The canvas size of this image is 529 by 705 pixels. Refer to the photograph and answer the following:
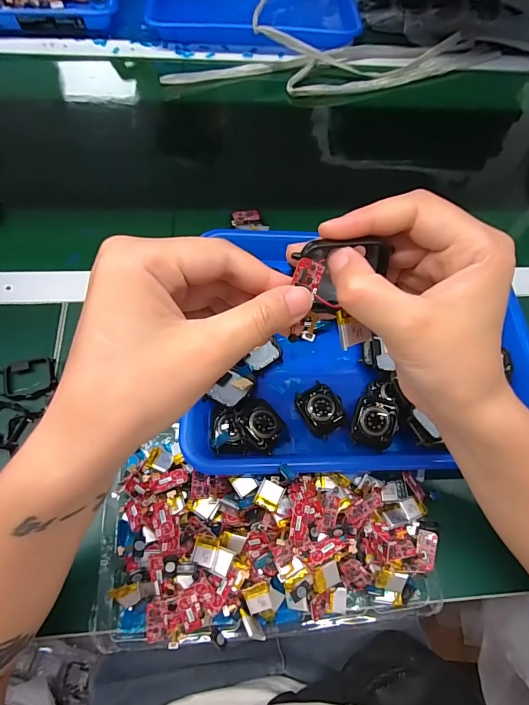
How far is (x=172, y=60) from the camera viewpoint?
630 millimetres

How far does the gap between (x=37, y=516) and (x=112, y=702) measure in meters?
0.386

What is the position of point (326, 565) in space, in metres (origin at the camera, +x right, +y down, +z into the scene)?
(0.046, 0.157, 0.263)

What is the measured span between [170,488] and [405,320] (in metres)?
0.225

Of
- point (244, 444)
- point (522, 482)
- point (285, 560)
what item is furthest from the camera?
point (244, 444)

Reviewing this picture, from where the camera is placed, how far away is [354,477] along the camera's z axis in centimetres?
30.6

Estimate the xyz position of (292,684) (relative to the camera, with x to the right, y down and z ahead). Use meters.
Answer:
(0.029, 0.351, 0.367)

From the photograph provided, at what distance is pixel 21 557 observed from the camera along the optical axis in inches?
6.74

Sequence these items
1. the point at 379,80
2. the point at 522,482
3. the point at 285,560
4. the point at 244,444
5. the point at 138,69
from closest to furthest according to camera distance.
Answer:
the point at 522,482 < the point at 285,560 < the point at 244,444 < the point at 379,80 < the point at 138,69

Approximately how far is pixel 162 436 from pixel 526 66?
2.625 feet

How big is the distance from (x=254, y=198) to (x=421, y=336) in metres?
1.098

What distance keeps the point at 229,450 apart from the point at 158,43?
2.175 ft

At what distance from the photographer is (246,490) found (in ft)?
0.979

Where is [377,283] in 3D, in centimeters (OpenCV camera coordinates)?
(4.9, -2.9, 16.5)

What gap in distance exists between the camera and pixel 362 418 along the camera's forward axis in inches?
12.37

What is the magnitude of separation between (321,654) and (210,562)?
278mm

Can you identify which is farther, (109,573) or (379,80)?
(379,80)

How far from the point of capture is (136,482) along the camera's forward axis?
30.0 cm

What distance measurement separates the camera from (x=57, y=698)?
61.6cm

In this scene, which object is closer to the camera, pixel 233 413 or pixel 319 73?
pixel 233 413

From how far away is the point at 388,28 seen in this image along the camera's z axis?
66.2cm

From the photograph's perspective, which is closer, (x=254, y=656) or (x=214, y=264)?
(x=214, y=264)

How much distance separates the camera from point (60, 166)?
1467 millimetres
